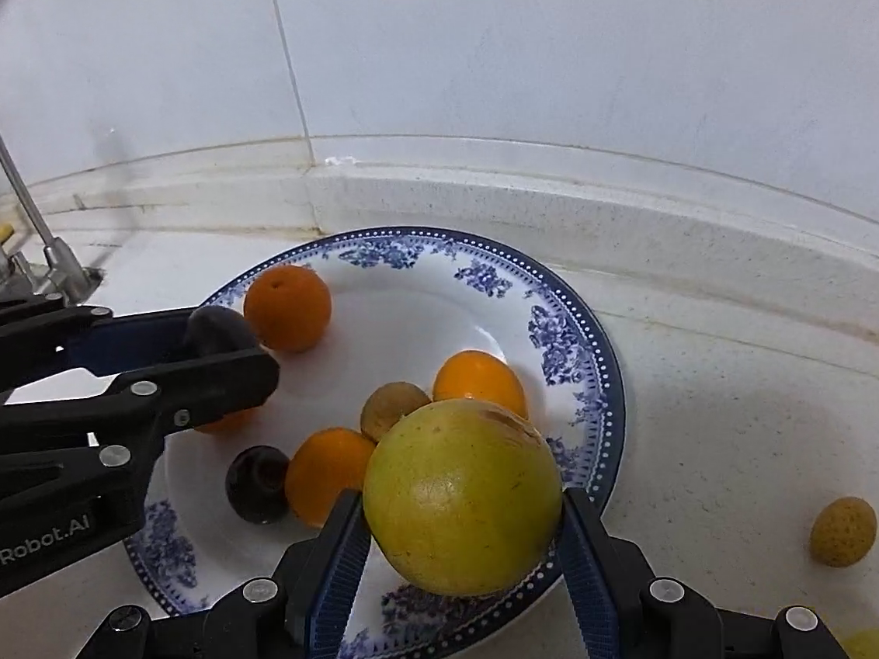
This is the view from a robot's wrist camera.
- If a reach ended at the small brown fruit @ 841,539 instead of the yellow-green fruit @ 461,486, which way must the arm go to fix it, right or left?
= left
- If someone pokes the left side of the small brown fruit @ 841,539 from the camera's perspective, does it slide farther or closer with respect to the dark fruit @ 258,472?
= farther
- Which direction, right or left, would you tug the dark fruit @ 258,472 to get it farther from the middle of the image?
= left
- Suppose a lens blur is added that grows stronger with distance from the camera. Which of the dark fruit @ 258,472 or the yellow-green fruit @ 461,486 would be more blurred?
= the dark fruit
